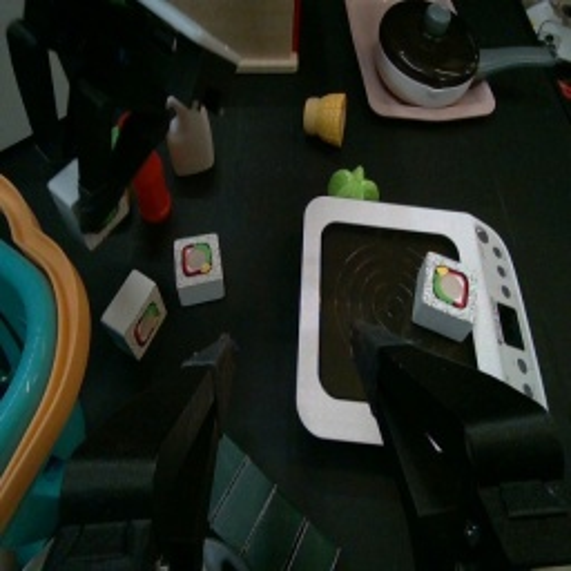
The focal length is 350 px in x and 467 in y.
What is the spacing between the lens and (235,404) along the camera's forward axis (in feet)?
0.911

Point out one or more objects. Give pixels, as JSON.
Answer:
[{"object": "white stove", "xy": [418, 306]}]

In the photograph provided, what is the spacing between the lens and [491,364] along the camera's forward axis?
0.256 metres

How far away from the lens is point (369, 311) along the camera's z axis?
27.1 cm

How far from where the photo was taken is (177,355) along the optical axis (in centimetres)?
29.2
